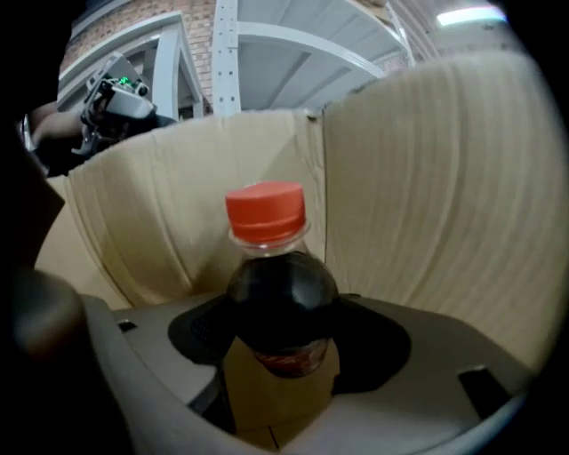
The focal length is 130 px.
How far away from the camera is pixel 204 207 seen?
119mm

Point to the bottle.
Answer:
(280, 307)

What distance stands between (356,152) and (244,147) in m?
0.101

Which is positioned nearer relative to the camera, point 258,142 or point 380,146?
point 380,146

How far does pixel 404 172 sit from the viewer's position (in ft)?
0.220

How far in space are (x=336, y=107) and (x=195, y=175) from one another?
0.147 metres

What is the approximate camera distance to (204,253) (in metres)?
0.130

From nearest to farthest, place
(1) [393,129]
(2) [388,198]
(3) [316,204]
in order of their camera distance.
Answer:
(1) [393,129], (2) [388,198], (3) [316,204]

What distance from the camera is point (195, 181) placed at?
11.0 centimetres

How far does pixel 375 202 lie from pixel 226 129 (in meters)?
0.148

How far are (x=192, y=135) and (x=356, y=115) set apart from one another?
145 mm

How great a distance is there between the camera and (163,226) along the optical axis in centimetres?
10.5

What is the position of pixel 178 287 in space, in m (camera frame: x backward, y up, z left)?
(-0.129, -0.078, 0.131)

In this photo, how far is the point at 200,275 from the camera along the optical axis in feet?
0.442

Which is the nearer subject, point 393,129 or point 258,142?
point 393,129

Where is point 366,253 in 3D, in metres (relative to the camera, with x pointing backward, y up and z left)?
(-0.115, -0.029, -0.078)

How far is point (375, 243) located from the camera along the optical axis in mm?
103

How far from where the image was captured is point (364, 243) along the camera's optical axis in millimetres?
115
